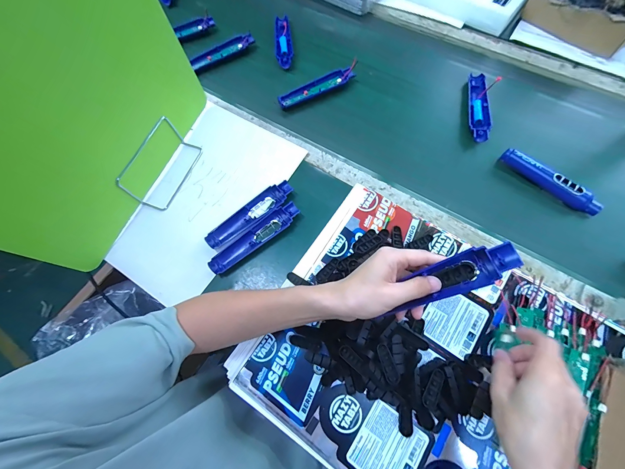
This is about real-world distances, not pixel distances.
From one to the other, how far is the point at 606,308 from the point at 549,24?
1.933 ft

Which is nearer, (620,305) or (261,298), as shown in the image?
(261,298)

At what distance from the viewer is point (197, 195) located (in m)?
0.512

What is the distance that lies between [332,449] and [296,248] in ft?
0.927

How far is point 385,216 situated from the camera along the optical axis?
18.25 inches

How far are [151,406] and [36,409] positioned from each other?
0.393 feet

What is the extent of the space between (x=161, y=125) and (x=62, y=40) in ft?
0.919

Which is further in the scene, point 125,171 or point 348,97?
point 348,97

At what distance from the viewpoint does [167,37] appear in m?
0.422

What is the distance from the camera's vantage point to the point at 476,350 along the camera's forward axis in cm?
38.8

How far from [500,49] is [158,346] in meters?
0.851

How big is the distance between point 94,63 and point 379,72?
55.4 cm

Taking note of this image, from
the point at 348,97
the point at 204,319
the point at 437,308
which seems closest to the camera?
the point at 204,319

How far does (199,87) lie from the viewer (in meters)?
0.541

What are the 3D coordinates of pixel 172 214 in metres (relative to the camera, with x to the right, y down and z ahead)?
(-0.259, -0.037, 0.503)

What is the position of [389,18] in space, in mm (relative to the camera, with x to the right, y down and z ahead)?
(187, -524, 660)

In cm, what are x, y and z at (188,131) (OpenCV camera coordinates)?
(-25.4, -21.0, 55.5)

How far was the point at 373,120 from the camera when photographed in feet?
2.254

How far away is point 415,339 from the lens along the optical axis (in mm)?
372

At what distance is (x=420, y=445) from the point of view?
13.84 inches

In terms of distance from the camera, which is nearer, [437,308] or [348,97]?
[437,308]

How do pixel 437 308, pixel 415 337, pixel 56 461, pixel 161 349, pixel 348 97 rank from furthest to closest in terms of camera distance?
pixel 348 97 > pixel 437 308 > pixel 415 337 > pixel 161 349 > pixel 56 461

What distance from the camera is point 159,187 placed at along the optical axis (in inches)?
20.49
